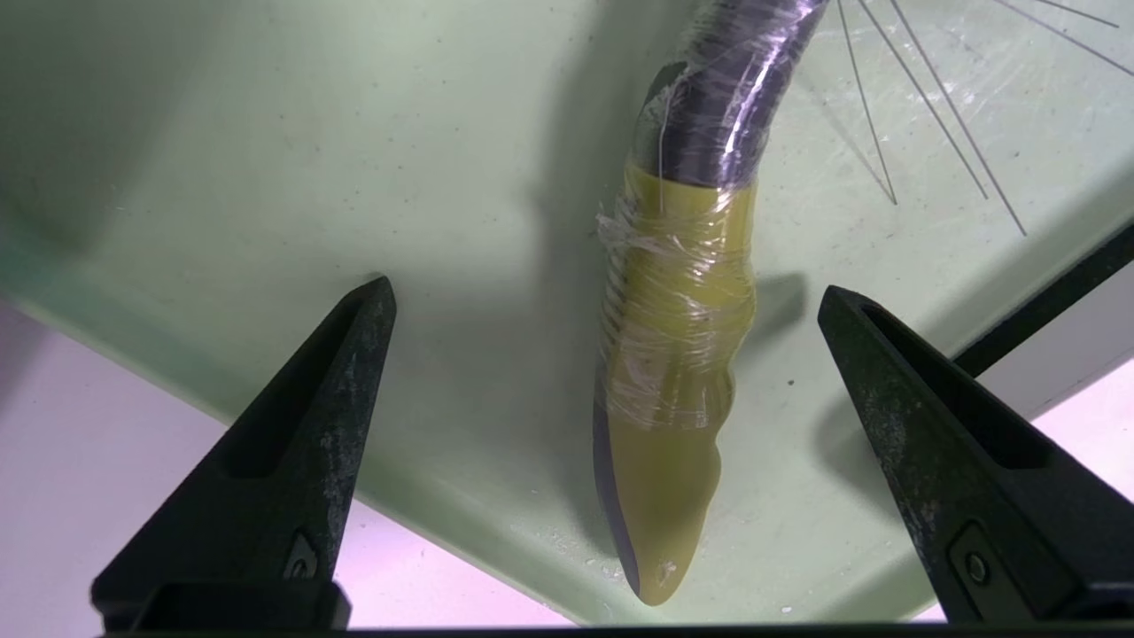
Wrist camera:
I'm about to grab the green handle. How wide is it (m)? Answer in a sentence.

It's about 0.026 metres across.

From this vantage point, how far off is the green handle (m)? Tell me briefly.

Looks like 0.104 metres.

